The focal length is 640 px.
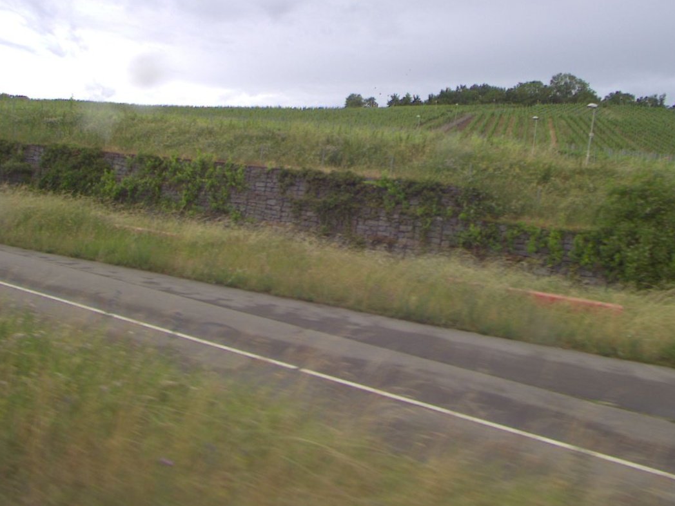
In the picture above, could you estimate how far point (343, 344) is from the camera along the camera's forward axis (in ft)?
29.2

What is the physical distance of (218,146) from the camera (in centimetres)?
2744

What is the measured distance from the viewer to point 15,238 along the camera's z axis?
15.1m

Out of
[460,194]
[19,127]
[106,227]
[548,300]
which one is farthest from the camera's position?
[19,127]

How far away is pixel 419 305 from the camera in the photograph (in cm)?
1177

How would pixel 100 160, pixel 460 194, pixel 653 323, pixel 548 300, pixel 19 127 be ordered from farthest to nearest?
pixel 19 127 → pixel 100 160 → pixel 460 194 → pixel 548 300 → pixel 653 323

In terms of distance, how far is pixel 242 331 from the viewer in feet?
29.2

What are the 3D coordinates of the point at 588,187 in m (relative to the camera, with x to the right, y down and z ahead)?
(8.63, -2.16, 21.85)

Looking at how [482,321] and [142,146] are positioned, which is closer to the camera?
[482,321]

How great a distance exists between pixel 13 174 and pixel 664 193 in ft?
85.2

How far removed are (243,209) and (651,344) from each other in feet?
51.5

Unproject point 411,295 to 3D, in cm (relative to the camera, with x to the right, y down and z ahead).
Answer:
(154, 85, 1317)

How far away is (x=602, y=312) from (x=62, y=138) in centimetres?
2600

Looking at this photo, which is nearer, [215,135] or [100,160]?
[100,160]

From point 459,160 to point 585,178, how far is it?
185 inches

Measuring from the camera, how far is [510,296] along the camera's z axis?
46.3 feet

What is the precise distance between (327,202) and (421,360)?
13758mm

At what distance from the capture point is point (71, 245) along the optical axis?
564 inches

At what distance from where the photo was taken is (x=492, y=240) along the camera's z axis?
763 inches

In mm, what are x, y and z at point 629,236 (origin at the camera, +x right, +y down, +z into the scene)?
(8009, -431, 17496)

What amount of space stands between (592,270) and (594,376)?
31.2 ft

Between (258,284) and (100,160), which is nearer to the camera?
(258,284)

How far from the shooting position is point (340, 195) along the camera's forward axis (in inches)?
867
